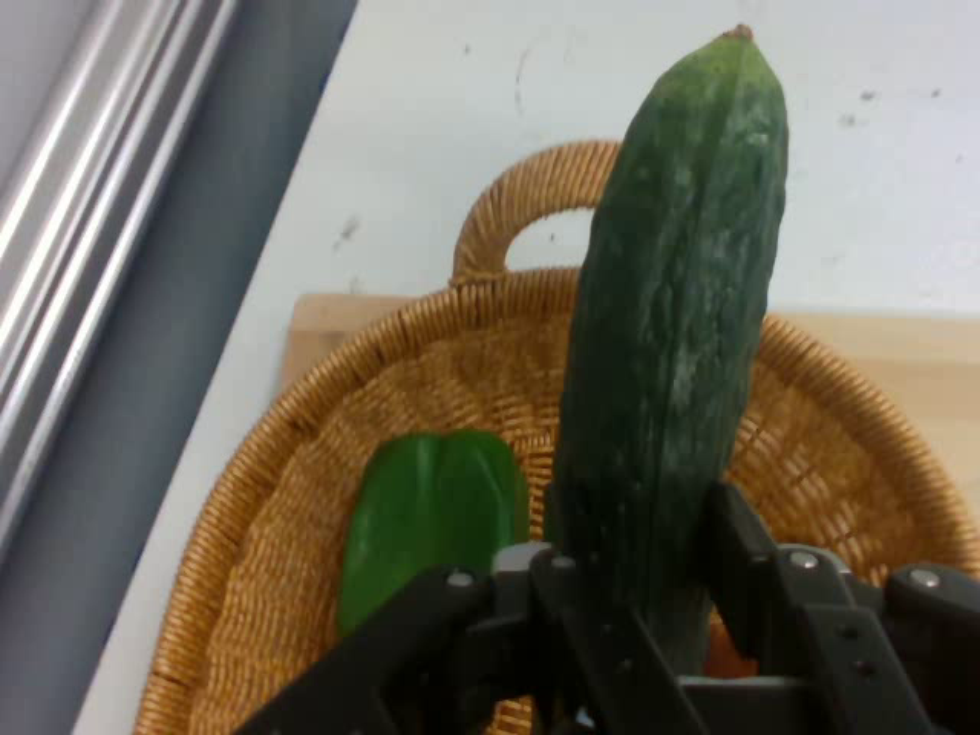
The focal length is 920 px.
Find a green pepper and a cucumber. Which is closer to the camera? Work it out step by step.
Green pepper: at (444, 498), depth ≈ 31.7 cm
Cucumber: at (689, 213), depth ≈ 14.9 cm
Compare the depths: 14.9 < 31.7
Closer: cucumber
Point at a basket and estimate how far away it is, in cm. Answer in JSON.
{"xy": [832, 466], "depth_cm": 33.2}
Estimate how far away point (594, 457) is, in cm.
16.2
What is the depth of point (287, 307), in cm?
44.3
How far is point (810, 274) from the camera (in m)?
0.409
